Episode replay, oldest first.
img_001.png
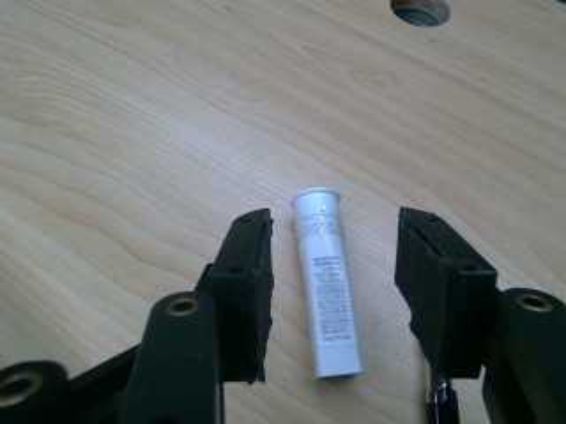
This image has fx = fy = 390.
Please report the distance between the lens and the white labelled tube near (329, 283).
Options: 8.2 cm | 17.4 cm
17.4 cm
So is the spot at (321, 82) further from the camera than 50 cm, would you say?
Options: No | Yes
No
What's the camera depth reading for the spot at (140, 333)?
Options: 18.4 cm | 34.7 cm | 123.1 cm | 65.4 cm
18.4 cm
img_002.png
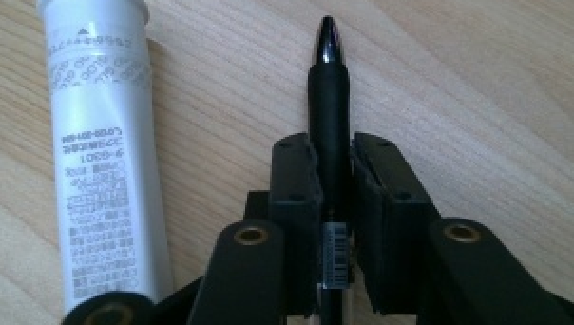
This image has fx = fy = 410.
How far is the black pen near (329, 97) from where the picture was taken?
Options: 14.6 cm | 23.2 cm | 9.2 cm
9.2 cm
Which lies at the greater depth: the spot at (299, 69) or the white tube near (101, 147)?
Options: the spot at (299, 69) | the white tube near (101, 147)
the spot at (299, 69)
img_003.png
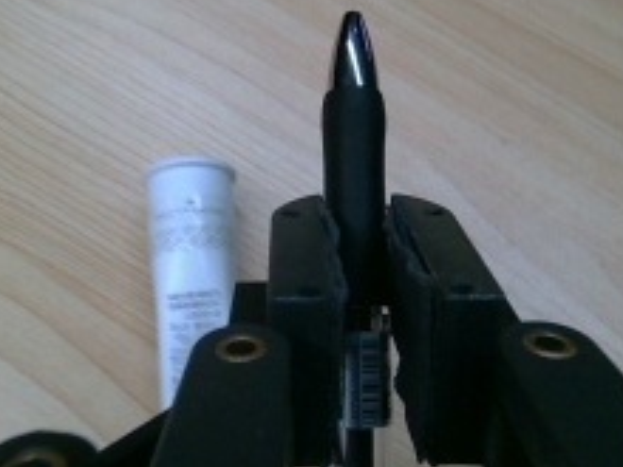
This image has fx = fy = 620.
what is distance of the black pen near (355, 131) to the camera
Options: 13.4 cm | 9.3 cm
9.3 cm
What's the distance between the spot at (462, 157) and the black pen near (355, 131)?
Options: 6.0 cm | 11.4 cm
11.4 cm
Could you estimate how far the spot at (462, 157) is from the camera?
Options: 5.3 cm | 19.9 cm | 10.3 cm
19.9 cm
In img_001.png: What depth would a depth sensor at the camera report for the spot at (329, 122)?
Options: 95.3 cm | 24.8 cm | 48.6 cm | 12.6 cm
24.8 cm
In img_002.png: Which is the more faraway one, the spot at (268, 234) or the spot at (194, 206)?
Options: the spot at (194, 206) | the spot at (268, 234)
the spot at (194, 206)
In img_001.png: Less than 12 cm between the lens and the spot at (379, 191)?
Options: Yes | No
No
